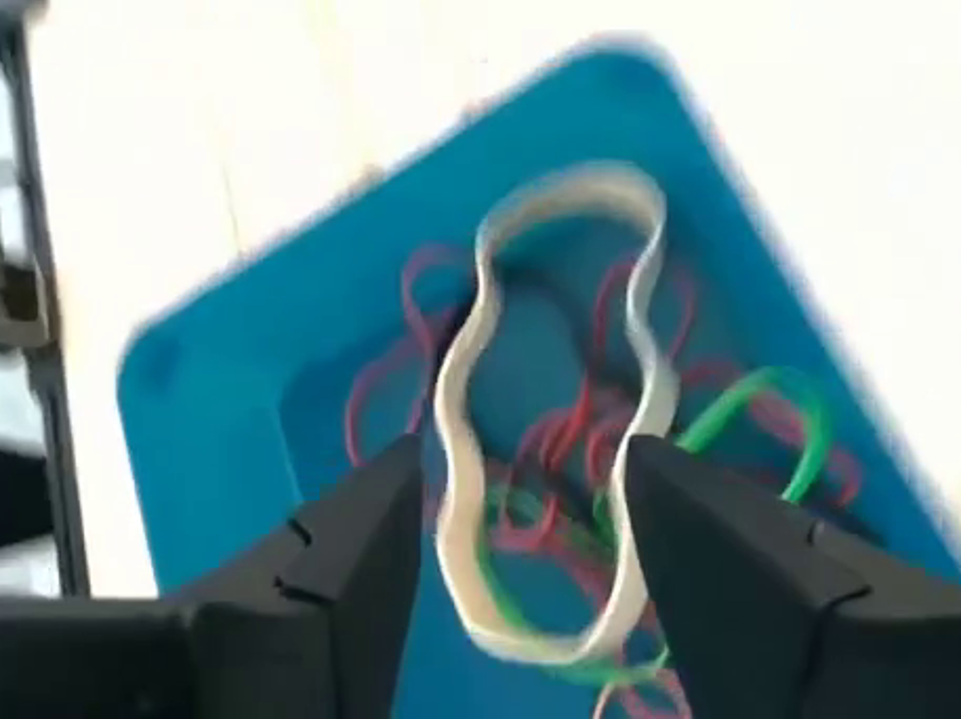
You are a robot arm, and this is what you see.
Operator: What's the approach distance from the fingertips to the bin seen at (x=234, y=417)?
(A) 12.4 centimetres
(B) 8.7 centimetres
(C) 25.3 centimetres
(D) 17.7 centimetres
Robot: A
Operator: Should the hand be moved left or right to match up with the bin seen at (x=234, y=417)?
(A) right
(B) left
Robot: B
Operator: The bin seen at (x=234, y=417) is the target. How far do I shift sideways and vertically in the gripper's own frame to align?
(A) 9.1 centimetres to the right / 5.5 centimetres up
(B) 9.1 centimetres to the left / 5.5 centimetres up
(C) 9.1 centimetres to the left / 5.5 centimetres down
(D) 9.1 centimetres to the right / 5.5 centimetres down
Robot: C
